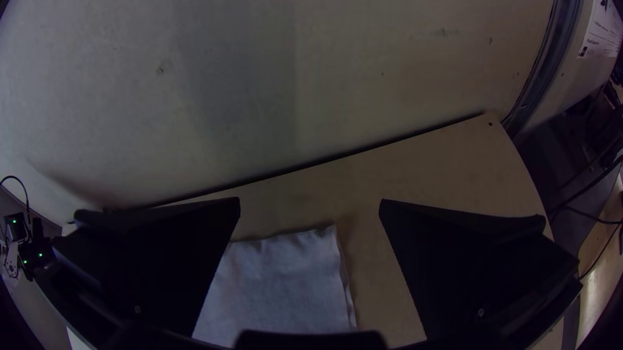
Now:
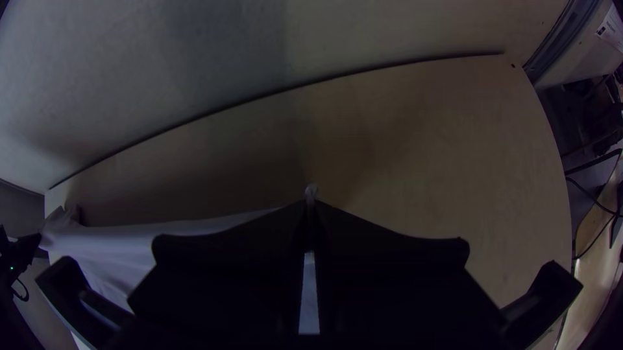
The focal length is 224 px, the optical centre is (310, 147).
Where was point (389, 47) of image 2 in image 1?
[375, 131]
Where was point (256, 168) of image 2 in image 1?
[273, 231]
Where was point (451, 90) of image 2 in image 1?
[428, 160]
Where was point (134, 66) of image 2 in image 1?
[173, 145]
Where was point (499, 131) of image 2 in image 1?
[472, 188]
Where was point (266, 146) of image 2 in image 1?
[280, 214]
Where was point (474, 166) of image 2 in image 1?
hidden
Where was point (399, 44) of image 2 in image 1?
[384, 127]
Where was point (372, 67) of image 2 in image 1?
[364, 147]
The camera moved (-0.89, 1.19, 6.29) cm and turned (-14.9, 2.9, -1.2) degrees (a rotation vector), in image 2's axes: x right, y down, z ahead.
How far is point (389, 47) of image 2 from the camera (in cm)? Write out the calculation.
In image 1: (375, 131)
Lens distortion: too large to triangulate
Depth by eye ≈ 19.5 cm
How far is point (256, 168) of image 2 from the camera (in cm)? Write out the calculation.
In image 1: (273, 231)
Lens distortion: small
With the camera's turn undone = (273, 231) rotated by (14.9, -2.9, 1.2) degrees = (263, 169)
Shift in x = 263 − 256 = 7 px, too small to triangulate
Depth by eye ≈ 19.6 cm
